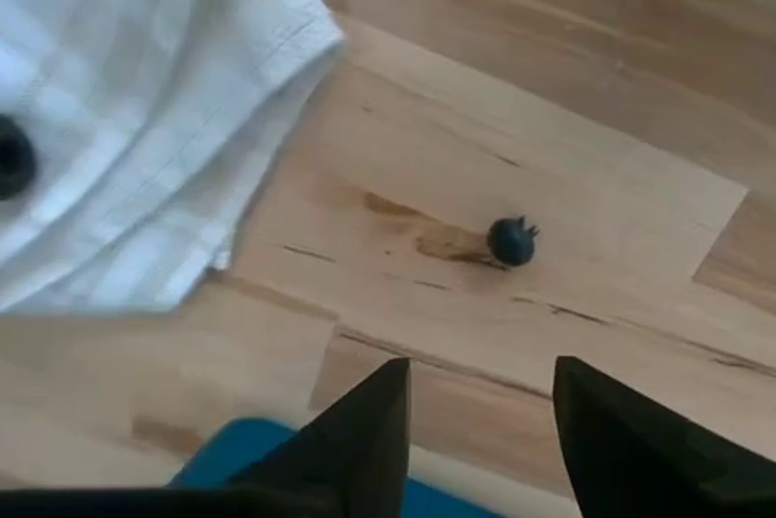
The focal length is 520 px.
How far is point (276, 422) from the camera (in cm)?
19.9
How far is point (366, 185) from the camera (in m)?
0.16
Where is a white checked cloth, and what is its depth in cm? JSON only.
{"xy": [108, 145], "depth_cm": 13.9}
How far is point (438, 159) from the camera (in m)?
0.15
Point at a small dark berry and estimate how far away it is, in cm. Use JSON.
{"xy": [513, 241], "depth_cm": 15.3}
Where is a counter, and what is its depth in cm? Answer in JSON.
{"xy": [590, 145], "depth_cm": 15.1}
